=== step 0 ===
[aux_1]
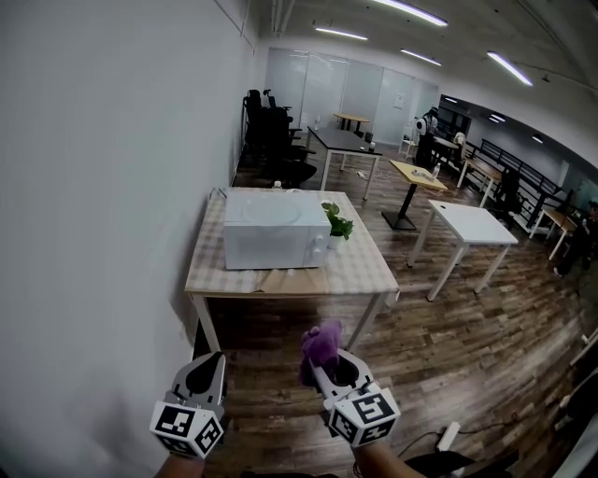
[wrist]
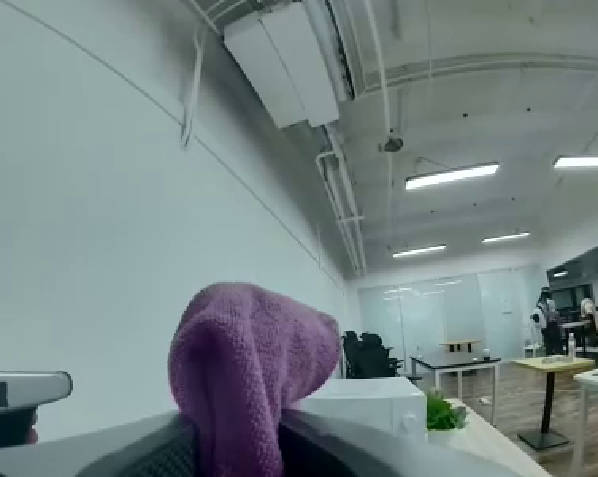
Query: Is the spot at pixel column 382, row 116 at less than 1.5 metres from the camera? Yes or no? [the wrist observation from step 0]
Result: No.
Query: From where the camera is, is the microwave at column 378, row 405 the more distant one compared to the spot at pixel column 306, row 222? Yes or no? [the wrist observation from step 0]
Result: No.
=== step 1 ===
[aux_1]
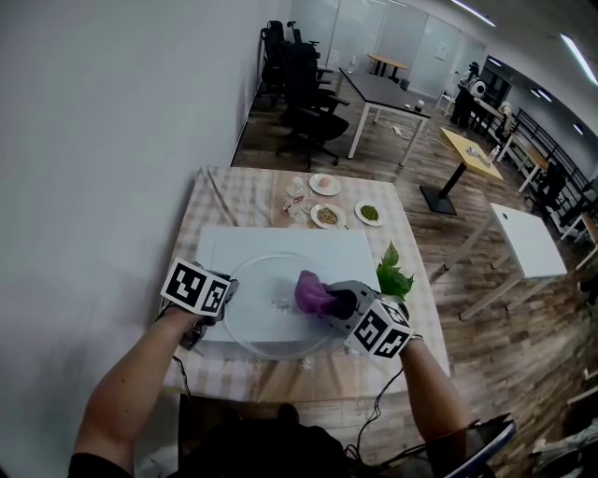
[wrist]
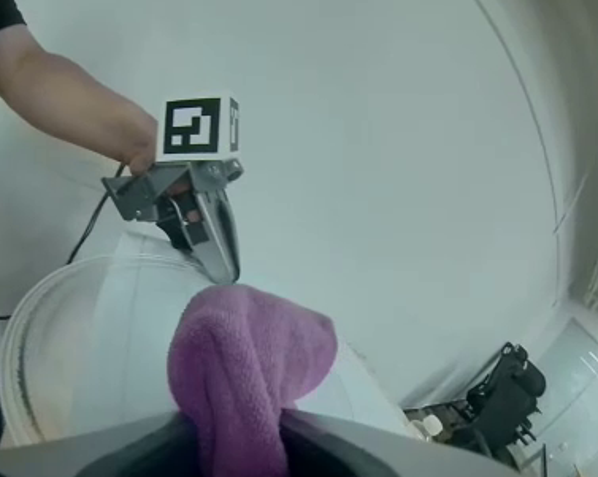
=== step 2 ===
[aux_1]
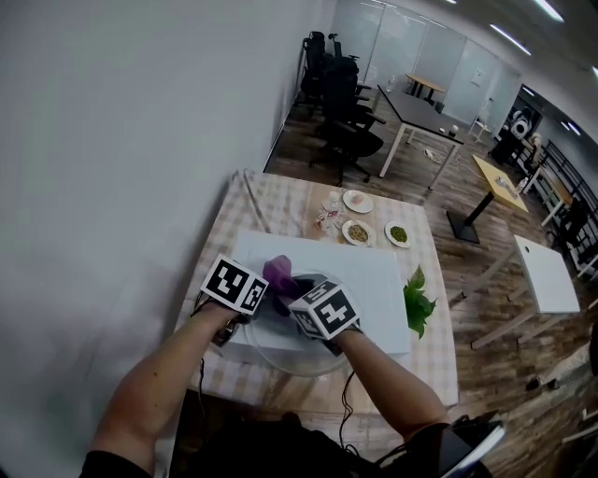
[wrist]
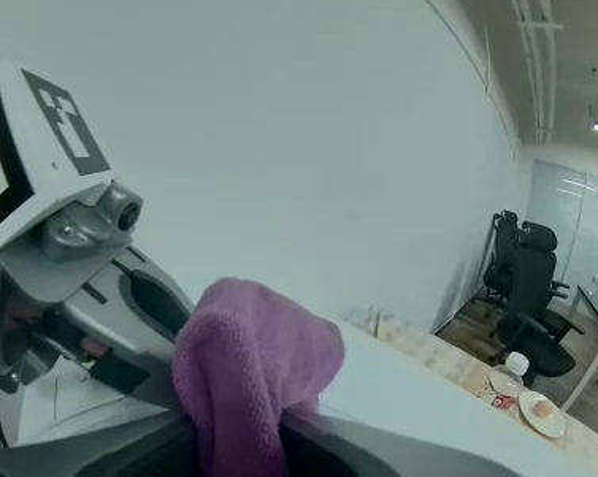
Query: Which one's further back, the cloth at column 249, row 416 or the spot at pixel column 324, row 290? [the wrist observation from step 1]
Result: The spot at pixel column 324, row 290.
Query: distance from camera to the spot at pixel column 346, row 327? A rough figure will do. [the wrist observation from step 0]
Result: 4.8 metres.
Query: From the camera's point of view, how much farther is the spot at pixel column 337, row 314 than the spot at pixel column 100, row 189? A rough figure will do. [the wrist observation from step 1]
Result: 0.5 metres.
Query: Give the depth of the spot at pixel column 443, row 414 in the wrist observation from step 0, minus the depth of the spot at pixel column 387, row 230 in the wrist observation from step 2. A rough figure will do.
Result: -0.3 metres.
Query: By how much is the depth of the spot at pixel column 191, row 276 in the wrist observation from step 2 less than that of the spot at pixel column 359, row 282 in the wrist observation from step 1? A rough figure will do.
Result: 0.4 metres.
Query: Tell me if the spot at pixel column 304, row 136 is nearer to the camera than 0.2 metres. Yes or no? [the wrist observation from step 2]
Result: No.
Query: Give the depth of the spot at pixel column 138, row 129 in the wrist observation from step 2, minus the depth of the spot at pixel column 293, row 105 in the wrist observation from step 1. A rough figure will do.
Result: -0.2 metres.
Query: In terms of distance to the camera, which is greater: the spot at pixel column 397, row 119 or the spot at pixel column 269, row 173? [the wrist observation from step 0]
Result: The spot at pixel column 397, row 119.
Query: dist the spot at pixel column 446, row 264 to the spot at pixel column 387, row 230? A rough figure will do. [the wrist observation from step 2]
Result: 0.9 metres.
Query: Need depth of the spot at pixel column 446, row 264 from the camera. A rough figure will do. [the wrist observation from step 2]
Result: 1.6 metres.
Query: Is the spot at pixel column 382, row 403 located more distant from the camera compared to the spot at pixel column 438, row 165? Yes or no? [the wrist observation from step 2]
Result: No.
